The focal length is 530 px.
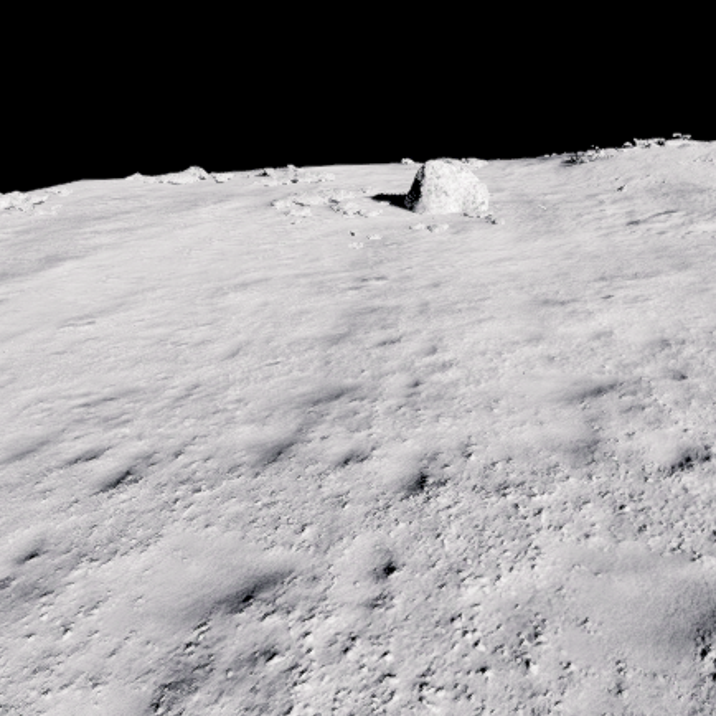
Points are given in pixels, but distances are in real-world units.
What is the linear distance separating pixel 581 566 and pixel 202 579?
146 inches

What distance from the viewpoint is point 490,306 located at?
40.3 feet

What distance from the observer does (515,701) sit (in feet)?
13.2

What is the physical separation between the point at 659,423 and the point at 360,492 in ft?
13.5

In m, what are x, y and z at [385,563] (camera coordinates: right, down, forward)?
(0.27, 2.01, 5.44)

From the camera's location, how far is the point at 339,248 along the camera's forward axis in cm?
1791

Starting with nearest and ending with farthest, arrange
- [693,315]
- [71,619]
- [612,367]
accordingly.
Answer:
1. [71,619]
2. [612,367]
3. [693,315]

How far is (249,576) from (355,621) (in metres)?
1.25

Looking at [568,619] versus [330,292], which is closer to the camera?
[568,619]

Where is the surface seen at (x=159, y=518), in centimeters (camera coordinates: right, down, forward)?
(-240, 191, 655)

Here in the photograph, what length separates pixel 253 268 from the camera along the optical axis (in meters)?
16.5

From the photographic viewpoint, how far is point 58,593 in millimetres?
5637

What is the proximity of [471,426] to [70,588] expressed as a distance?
5.19m

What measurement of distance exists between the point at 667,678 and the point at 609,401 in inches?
174

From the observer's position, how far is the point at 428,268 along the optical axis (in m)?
15.4

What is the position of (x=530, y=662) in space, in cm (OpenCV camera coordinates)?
(133, 233, 429)

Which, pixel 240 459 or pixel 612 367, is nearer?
pixel 240 459

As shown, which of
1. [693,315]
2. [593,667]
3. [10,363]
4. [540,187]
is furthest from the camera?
[540,187]

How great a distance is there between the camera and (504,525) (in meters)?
5.72

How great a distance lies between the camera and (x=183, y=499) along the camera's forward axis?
22.5ft

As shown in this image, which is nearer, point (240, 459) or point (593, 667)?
point (593, 667)

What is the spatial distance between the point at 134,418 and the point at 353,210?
1522 cm

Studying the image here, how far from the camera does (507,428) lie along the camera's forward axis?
7489 mm
